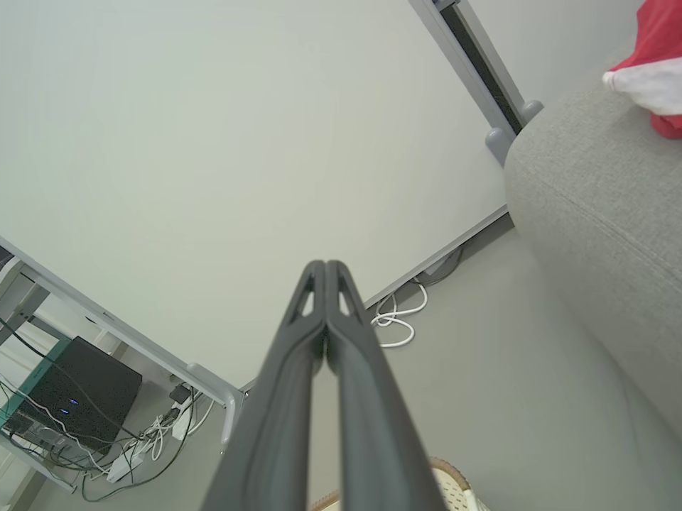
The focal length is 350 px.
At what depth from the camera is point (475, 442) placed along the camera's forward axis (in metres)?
0.565

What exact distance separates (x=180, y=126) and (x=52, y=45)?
0.250 meters

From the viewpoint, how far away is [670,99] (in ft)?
0.722

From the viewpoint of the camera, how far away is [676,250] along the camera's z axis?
21.5 cm

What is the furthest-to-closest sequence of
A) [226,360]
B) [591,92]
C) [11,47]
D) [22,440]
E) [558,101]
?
[22,440] → [226,360] → [11,47] → [558,101] → [591,92]

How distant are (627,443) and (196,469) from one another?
3.620 feet

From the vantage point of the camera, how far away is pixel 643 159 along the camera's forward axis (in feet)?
0.854

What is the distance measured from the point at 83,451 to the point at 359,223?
6.126 ft

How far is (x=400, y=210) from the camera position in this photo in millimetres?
775

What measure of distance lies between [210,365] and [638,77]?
1.040m

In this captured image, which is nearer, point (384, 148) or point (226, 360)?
point (384, 148)

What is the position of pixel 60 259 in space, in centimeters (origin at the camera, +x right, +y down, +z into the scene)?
(-66.6, 0.9, 78.5)

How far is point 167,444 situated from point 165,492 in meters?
0.237

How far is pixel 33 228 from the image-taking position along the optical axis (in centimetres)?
74.0

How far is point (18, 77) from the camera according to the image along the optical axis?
589 millimetres

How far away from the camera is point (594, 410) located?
19.08 inches

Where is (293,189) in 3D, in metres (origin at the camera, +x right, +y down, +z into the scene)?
(-0.104, -0.139, 0.735)

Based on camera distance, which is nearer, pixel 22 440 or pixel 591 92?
pixel 591 92

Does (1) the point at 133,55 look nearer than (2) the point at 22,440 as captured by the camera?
Yes

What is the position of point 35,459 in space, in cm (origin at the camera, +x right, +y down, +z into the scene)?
(-150.5, 101.0, 158.5)

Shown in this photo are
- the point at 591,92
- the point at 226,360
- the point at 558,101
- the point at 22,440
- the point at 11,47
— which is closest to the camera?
the point at 591,92

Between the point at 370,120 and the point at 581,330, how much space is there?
0.520 metres

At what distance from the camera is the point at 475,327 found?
0.718 m
